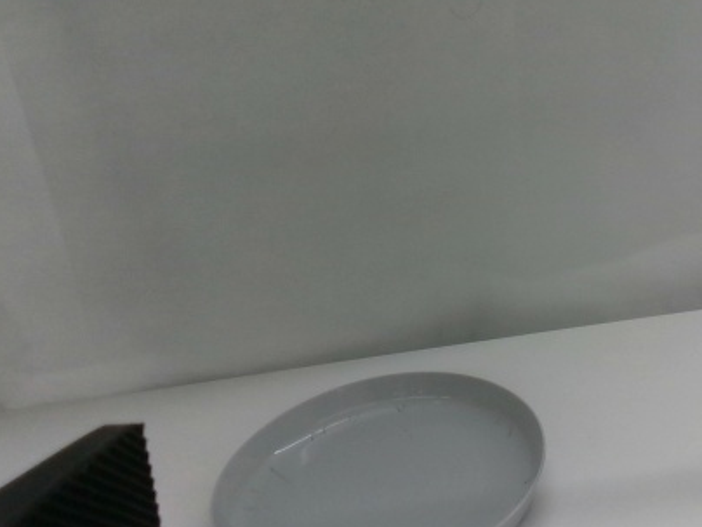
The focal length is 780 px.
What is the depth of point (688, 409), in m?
0.484
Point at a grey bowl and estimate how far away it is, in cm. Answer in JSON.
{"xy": [384, 477], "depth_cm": 45.4}
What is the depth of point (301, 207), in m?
0.573
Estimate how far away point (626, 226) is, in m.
0.609
